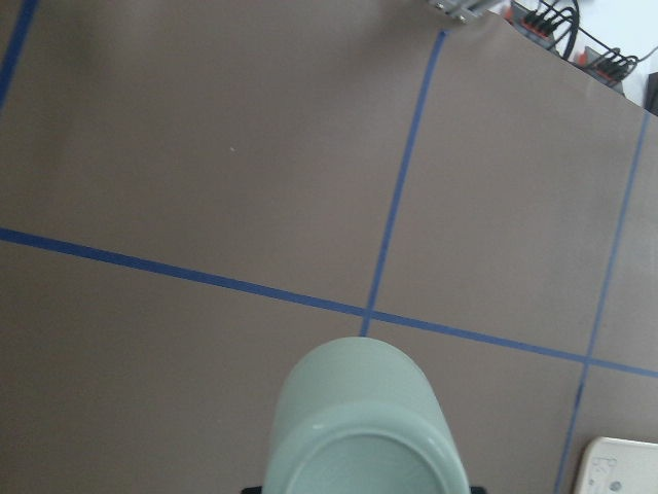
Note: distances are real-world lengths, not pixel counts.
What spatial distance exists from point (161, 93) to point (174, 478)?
0.374m

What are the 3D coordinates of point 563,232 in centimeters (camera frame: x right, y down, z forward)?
(33.2, -2.4, 67.4)

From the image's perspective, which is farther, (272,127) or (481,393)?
(481,393)

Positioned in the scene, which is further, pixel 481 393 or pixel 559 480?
pixel 559 480

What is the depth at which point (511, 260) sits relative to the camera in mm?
637

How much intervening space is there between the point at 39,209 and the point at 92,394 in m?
0.173

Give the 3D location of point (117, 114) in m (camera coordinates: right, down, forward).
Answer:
(-0.192, -0.122, 0.432)

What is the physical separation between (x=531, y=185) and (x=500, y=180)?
55mm

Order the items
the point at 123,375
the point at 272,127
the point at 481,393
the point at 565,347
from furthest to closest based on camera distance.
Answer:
the point at 565,347 → the point at 481,393 → the point at 272,127 → the point at 123,375

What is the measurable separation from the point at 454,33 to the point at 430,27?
0.036 metres

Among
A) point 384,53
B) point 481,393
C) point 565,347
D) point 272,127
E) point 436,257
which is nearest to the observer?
point 272,127

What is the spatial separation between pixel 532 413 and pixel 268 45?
58.9 cm

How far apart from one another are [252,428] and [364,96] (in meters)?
0.381

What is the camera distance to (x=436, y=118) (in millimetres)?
574

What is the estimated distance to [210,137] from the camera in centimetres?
46.7

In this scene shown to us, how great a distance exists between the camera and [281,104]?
0.494 metres

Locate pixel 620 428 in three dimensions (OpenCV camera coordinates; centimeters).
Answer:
(46.5, 28.6, 75.7)

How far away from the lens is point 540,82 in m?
0.637

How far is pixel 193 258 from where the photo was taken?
468 millimetres

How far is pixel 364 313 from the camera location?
0.551 m

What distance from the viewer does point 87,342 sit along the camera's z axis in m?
0.434

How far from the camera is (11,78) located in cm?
39.8

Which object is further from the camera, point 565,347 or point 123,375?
point 565,347
